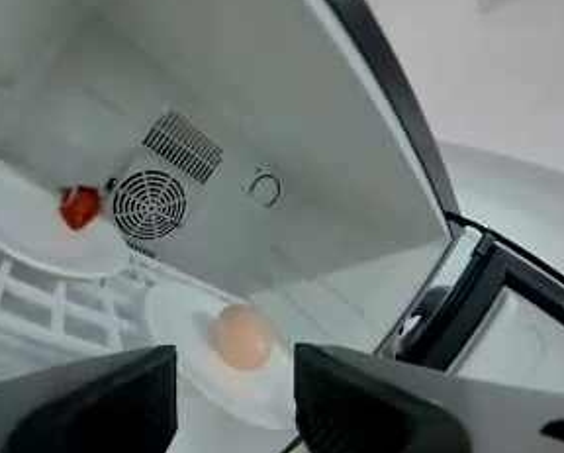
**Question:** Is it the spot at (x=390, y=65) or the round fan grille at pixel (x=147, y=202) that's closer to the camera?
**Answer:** the spot at (x=390, y=65)

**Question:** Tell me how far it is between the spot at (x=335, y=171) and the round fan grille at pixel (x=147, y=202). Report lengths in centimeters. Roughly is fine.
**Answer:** 19 centimeters

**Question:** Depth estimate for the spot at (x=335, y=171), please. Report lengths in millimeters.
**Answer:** 270 millimeters

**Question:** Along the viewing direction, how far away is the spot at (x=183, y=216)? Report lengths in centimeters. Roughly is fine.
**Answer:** 32 centimeters

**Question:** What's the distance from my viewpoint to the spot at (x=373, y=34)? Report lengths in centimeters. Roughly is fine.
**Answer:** 12 centimeters

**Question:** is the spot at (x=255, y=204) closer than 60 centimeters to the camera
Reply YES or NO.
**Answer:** YES

